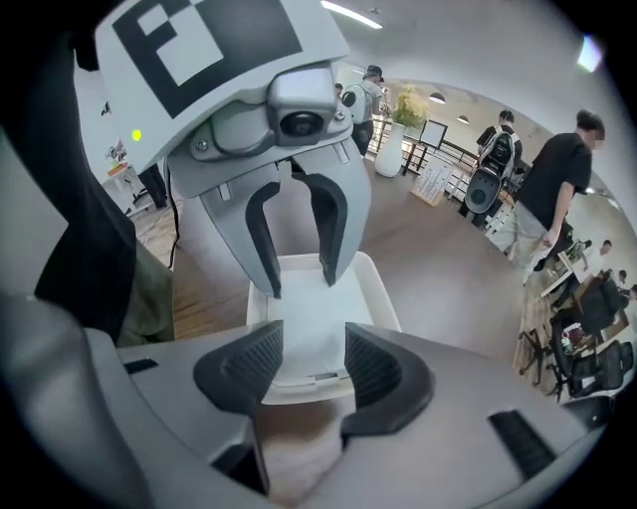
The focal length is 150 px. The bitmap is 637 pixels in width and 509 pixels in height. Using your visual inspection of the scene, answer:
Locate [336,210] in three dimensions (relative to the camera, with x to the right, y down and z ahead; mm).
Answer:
(16, -34, 118)

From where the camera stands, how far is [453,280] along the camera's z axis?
0.23 m

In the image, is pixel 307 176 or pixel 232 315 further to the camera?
pixel 232 315

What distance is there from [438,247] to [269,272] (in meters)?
0.36

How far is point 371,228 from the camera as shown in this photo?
30.9cm

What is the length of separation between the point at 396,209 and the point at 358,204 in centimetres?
32.5

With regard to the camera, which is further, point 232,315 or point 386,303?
point 232,315

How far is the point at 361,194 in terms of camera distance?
11.3 centimetres

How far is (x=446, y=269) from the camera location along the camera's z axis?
24.7cm

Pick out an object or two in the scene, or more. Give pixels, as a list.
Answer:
- tissues [310,333]

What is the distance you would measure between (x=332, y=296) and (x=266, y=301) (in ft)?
0.21

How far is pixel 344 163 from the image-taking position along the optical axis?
0.335 ft

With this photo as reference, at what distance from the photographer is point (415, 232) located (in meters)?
0.32

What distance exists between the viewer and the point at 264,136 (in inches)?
2.74

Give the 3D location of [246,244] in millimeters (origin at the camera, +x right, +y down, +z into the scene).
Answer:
(-54, -6, 109)

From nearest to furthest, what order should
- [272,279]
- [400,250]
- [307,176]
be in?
1. [307,176]
2. [272,279]
3. [400,250]

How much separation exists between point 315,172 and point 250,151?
4.6 cm

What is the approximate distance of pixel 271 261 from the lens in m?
0.12
